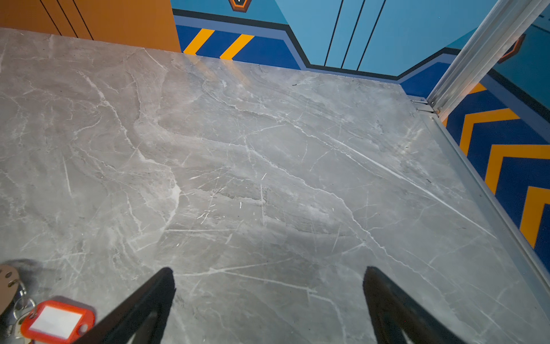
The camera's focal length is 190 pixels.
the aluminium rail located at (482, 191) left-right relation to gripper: right
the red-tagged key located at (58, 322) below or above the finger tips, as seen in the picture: below
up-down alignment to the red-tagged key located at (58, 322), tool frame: down: 80 mm
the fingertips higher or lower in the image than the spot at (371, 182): lower
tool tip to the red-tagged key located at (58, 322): 180 mm
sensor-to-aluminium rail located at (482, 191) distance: 276 mm
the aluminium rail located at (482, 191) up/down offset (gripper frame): down: 67 mm
